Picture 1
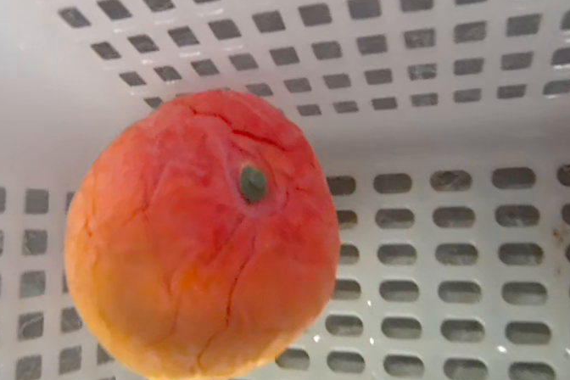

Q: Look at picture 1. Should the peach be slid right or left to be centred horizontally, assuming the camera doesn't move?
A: Right
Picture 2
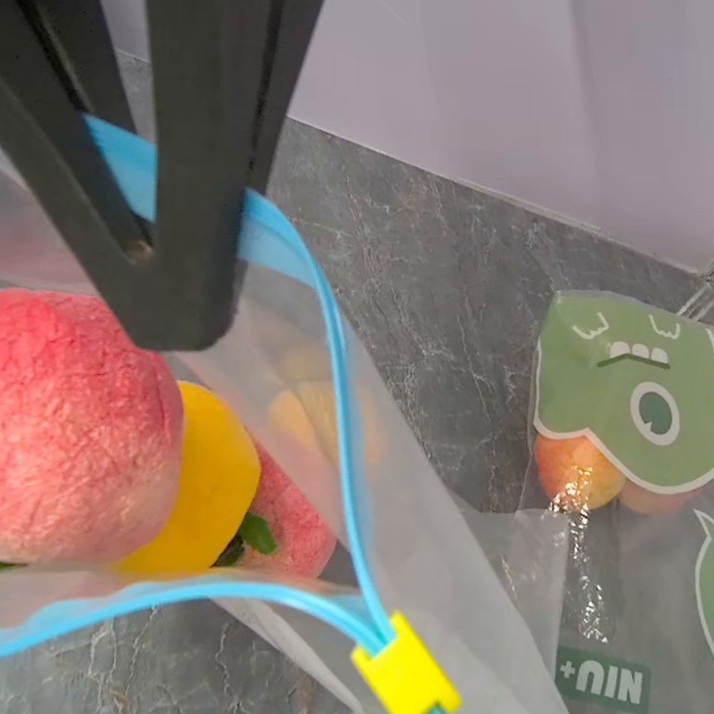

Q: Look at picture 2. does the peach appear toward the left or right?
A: Right
